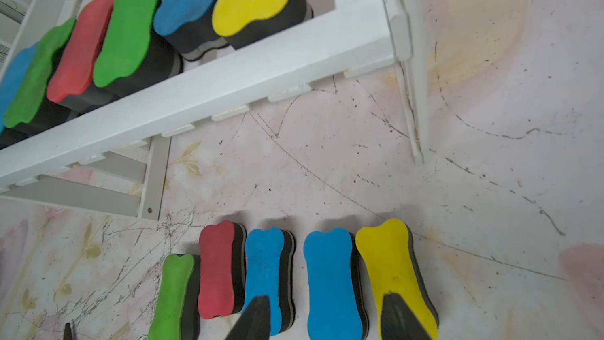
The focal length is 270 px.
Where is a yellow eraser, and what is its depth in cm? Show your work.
Location: (384, 244)
Opposite edges: (373, 292), (421, 276)
Apparent size = √((421 − 373)² + (292 − 276)²) = 51 px
True size ≈ 3.3 cm
Depth = focal length × true size / apparent size = 270 × 3.3 / 51 = 17.5 cm
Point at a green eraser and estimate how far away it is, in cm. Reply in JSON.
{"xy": [173, 332], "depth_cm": 22.6}
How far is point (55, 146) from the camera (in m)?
0.15
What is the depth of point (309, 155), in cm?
25.5
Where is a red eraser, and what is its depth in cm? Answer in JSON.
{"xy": [222, 239], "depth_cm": 24.0}
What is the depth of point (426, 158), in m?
0.20
